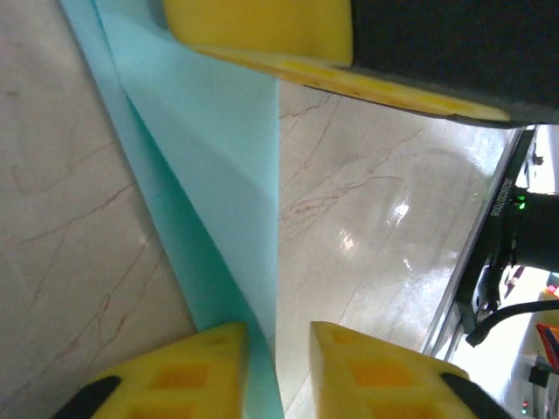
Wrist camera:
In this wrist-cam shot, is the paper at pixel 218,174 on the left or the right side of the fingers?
left
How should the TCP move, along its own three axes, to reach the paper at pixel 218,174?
1.4 cm left, 4.4 cm up, 0.9 cm forward
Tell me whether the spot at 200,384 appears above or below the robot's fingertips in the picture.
below
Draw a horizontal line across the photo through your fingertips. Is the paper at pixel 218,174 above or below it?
above
